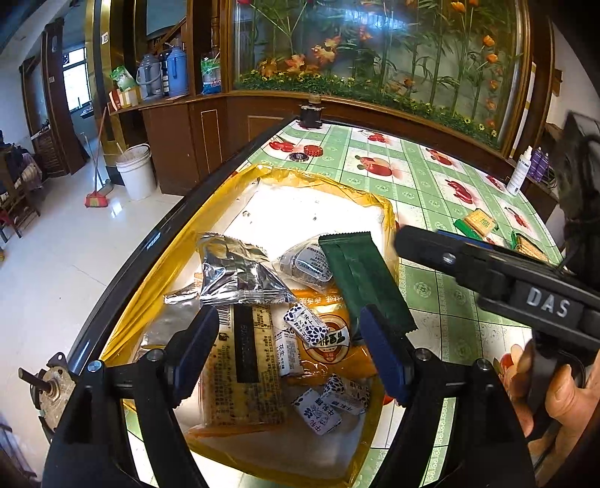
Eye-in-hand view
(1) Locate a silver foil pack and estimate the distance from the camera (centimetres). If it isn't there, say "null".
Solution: <236, 274>, 15.6 cm
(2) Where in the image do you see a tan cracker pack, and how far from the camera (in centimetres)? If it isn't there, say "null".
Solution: <244, 372>, 13.0 cm
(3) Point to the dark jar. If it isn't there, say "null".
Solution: <311, 113>
